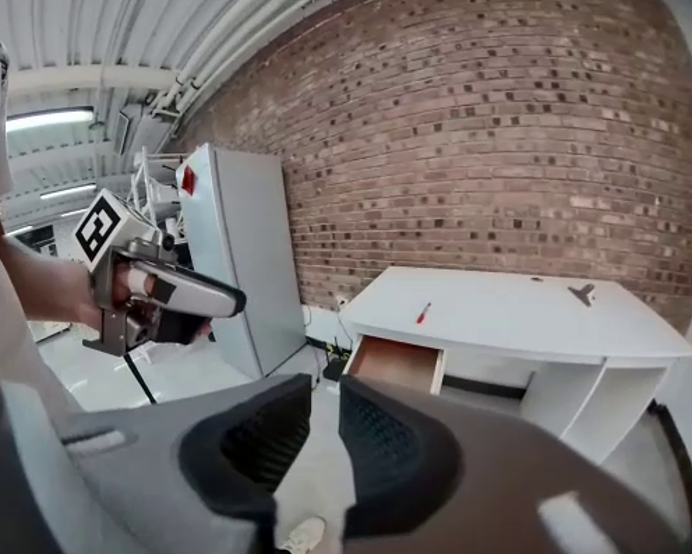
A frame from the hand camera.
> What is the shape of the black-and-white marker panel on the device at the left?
The marker panel is square.
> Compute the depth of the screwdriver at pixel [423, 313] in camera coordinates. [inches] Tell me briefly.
Around 26.6 inches.
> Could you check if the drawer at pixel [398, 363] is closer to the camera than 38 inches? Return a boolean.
true
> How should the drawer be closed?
Push its front gently inward.
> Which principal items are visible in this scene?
The scene contains a white desk with an open drawer, a red tool, a tall pale cabinet, a brick wall and a hand-held gripper.
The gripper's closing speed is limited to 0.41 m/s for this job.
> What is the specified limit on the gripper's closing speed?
0.41 m/s
